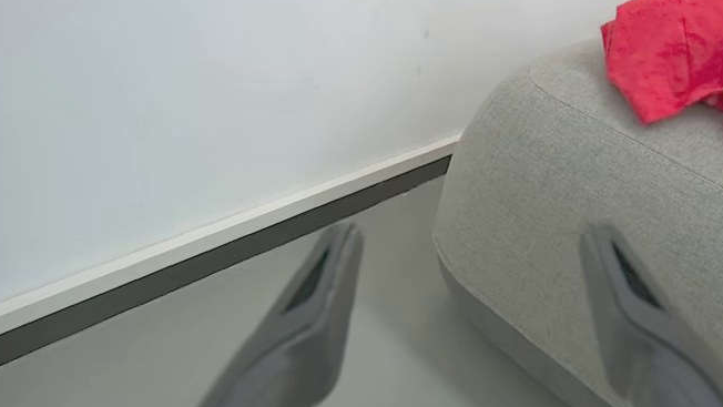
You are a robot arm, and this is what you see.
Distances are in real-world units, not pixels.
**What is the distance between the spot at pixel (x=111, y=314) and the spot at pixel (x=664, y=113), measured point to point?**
57.0cm.

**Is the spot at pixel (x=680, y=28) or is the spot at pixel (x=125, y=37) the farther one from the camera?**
The spot at pixel (x=125, y=37).

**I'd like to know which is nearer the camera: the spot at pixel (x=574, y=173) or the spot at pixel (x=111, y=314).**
The spot at pixel (x=574, y=173).

